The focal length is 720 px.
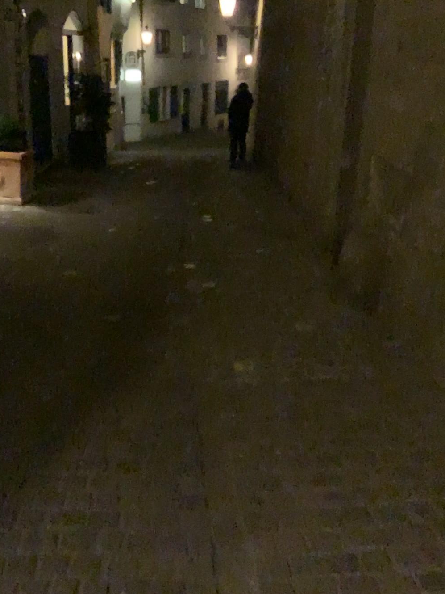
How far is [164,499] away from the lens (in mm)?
2458

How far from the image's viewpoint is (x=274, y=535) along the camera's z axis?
2292 mm

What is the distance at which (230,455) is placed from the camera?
276 cm

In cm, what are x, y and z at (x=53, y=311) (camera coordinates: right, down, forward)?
(-101, 9, 425)

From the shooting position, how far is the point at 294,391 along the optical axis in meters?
3.32

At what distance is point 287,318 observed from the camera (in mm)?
4296

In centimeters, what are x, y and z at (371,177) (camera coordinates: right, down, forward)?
(91, -73, 438)

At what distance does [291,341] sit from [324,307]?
619 mm

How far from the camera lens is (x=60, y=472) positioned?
256cm

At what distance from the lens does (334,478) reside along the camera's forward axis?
8.56 ft

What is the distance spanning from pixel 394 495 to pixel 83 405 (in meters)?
1.34

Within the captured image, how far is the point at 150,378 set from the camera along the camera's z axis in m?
3.42

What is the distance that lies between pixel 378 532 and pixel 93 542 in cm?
90

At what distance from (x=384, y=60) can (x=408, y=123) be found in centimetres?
68

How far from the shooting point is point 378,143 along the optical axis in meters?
4.36

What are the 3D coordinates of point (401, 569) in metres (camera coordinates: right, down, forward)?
(0.53, 0.80, 2.15)
